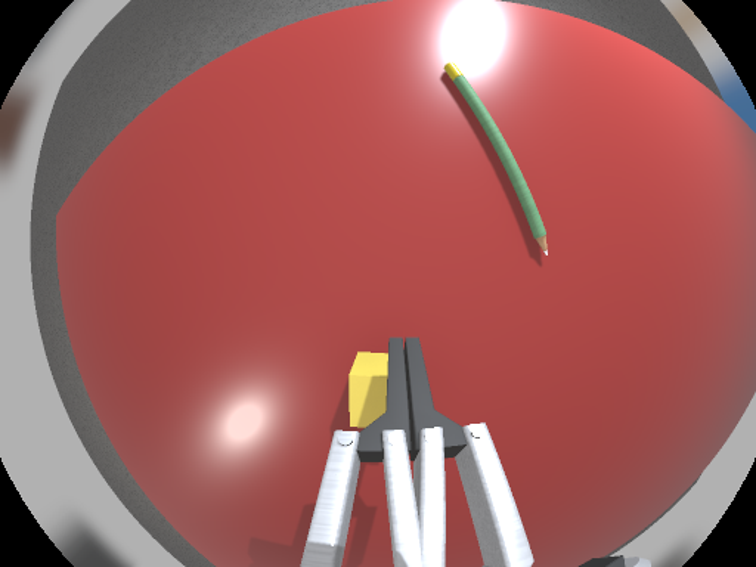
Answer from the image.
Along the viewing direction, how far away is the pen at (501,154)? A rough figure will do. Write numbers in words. Five inches.
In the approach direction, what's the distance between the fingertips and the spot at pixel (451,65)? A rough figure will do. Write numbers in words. Four inches.
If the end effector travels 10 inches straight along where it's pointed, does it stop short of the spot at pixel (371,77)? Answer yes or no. No.
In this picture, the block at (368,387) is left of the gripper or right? Left.
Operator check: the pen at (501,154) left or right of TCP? Right.
